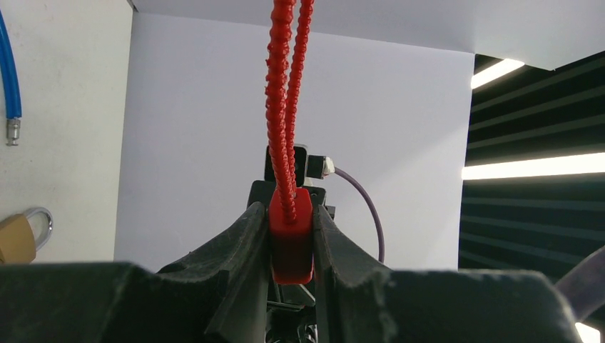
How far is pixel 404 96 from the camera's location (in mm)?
877

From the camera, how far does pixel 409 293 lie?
0.03 meters

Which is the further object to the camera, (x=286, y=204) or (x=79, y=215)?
(x=79, y=215)

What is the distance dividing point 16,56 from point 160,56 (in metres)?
0.43

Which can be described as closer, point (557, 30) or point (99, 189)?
point (99, 189)

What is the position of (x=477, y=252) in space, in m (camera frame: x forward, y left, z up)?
(2.539, -1.466, -0.640)

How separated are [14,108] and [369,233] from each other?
76.2 cm

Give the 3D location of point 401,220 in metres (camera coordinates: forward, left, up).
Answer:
(0.883, -0.288, -0.129)

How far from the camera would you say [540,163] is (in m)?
2.02

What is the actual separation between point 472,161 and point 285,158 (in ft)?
9.95

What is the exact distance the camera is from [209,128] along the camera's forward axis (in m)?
0.78

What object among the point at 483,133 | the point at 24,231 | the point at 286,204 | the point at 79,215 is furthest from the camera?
the point at 483,133

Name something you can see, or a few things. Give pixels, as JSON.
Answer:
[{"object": "cable lock", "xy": [290, 243]}]

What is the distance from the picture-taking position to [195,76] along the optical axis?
2.579 feet

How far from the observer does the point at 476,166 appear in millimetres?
2549

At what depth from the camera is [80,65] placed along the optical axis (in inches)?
20.18

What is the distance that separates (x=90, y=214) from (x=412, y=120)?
2.664 ft

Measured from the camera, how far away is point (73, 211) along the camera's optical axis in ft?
1.67
